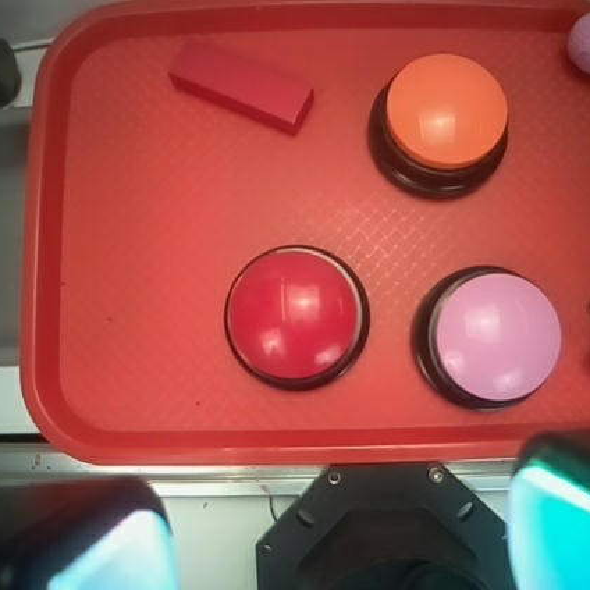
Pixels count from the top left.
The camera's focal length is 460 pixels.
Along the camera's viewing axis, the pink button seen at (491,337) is 25.3 centimeters out.
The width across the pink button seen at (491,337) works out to 7.5 centimeters.
